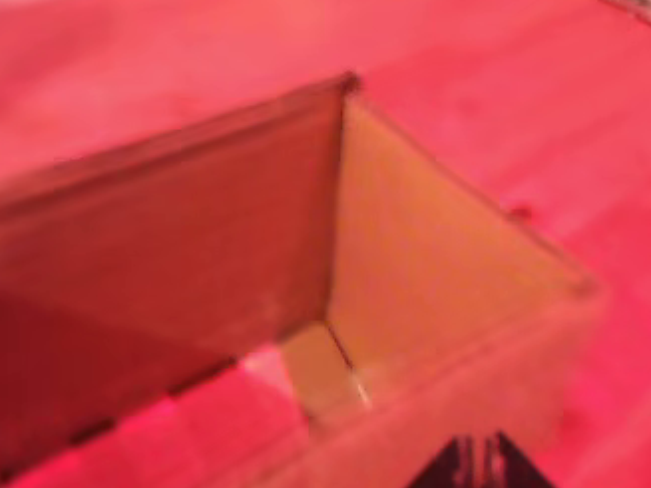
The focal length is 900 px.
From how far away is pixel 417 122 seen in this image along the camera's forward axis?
54.6 cm

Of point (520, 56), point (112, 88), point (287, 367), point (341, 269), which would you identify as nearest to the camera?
point (341, 269)

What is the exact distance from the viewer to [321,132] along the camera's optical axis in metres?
0.280

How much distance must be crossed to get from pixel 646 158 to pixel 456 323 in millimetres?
314

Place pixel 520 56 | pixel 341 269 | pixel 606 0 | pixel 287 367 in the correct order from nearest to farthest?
pixel 341 269, pixel 287 367, pixel 520 56, pixel 606 0

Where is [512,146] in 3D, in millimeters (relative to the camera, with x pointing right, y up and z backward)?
(113, 59, -534)

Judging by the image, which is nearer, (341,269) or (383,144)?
(383,144)

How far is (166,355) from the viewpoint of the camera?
1.069ft

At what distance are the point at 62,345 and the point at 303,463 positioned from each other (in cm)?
12.7

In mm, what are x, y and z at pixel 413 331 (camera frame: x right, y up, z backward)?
(29, -30, -300)

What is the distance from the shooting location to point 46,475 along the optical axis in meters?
0.342

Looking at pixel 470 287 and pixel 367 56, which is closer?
pixel 470 287

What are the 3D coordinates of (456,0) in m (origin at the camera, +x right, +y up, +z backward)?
(0.095, 0.177, -0.650)

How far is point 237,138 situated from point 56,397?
0.111 m

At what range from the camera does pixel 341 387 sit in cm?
35.5

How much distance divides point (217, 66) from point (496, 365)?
40.7 cm

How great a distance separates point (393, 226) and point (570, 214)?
244 mm

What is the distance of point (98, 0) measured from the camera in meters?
0.614

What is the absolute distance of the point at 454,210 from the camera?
250mm

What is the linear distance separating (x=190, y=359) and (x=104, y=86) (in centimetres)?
26.3

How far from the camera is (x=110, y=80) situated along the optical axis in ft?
1.822

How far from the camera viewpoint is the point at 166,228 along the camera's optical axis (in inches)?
10.69

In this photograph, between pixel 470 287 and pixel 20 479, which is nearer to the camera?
pixel 470 287
